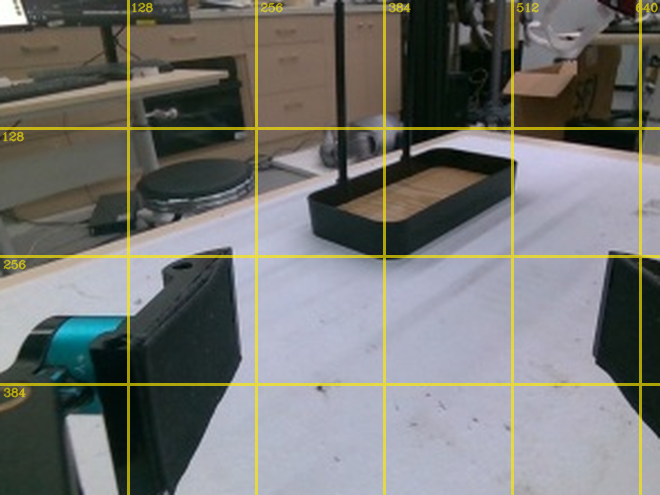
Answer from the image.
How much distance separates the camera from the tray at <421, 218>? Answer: 0.36 m
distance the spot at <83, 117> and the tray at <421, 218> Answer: 2.08 m
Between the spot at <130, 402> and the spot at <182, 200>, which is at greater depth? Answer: The spot at <182, 200>
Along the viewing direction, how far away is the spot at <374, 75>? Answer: 3.30 m
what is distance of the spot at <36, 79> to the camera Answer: 1.54 m
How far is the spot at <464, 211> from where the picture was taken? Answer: 0.40 m
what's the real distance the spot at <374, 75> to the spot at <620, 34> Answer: 1.80 m
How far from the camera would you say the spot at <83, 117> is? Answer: 2.07 m
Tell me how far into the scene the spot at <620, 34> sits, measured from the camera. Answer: 1.72 m
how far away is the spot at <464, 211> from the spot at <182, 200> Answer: 0.97 m
